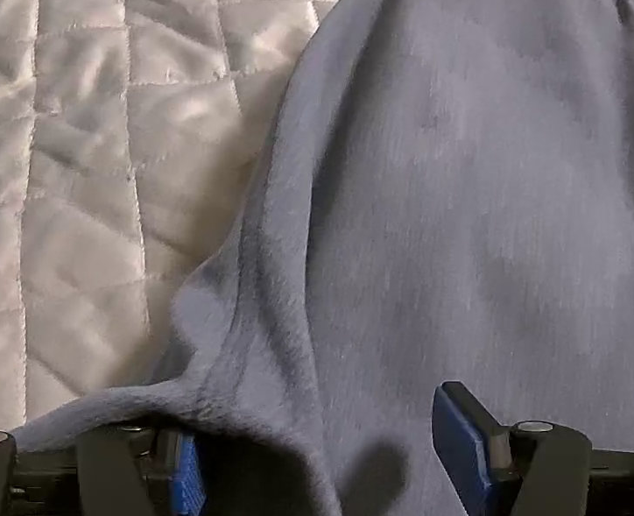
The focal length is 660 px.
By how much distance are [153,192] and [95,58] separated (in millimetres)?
85

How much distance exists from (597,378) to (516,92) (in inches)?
4.57

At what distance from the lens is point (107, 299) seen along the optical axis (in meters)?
0.205

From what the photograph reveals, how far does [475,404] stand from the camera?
131mm

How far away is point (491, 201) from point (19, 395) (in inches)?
6.48

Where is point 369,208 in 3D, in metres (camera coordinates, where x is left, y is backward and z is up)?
(-0.016, -0.203, 0.016)

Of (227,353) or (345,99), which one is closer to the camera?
(227,353)

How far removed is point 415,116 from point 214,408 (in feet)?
0.424

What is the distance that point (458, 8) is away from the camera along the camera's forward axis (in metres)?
0.246

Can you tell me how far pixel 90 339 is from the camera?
0.197 m

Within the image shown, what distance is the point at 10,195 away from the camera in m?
0.228

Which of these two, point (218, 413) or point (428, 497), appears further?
point (428, 497)

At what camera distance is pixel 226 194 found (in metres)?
0.230

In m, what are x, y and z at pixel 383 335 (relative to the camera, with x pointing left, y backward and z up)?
(-0.019, -0.186, -0.022)

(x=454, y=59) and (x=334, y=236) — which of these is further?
(x=454, y=59)

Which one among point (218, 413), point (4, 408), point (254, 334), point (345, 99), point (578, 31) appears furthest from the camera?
point (578, 31)

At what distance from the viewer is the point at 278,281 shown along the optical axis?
0.164 metres

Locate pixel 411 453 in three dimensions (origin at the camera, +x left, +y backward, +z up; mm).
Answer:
(-25, -171, -53)

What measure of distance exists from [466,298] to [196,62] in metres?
0.155

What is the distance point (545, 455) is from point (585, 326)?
110 mm

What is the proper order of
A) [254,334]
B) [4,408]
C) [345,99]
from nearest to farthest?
[254,334] → [4,408] → [345,99]

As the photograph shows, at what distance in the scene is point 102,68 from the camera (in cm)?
26.5

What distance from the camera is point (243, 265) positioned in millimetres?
168
